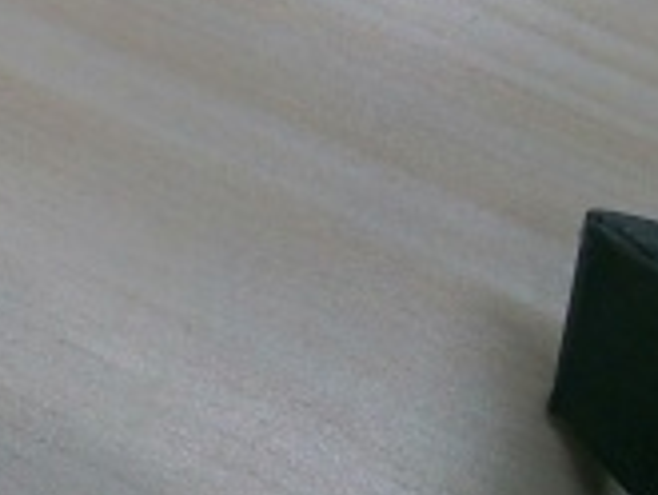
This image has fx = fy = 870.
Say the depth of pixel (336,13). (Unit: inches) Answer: Approx. 5.4 inches.
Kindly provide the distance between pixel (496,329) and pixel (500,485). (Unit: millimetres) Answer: Approx. 20 millimetres.
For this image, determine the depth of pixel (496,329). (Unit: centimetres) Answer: Approx. 11.9 centimetres.
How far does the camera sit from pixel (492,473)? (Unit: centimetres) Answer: Approx. 11.1 centimetres.
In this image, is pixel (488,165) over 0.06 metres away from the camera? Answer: Yes.
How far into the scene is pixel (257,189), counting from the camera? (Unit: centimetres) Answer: Approx. 12.1 centimetres.
